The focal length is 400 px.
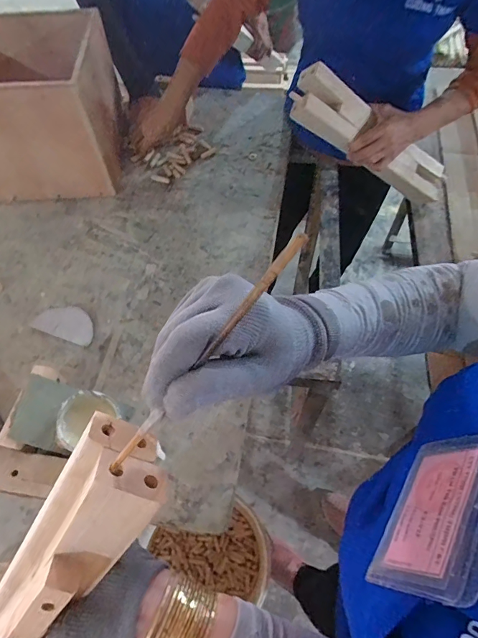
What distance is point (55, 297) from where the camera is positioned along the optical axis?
72.9 cm

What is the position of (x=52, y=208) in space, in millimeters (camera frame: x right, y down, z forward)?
(-392, -231, 841)

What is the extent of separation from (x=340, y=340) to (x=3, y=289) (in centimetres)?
67.8

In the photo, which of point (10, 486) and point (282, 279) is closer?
point (10, 486)

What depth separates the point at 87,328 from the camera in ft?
2.24

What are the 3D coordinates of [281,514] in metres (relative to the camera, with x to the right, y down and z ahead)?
(0.135, 0.617, 1.265)

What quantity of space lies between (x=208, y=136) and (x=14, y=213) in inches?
17.96

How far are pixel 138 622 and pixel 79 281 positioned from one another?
1.927 ft

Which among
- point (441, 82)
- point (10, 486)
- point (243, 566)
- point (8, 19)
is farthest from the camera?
point (441, 82)

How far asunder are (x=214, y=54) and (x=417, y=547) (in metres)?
0.94

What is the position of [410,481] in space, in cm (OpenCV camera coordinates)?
(11.8, 11.1, 27.6)

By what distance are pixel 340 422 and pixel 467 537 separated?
1.25 meters

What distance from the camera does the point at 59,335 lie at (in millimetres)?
684

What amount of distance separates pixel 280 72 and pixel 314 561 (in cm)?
200.7

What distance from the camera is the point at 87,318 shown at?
69.4cm

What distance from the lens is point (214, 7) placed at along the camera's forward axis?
760 mm

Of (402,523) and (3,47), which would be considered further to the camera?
(3,47)

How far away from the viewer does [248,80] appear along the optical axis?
1.69 meters

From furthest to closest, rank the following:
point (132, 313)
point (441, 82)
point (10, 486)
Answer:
point (441, 82) > point (132, 313) > point (10, 486)

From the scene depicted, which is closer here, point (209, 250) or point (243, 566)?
point (209, 250)

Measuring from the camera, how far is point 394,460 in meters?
0.34

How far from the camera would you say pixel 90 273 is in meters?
0.75

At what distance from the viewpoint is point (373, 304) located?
0.31m
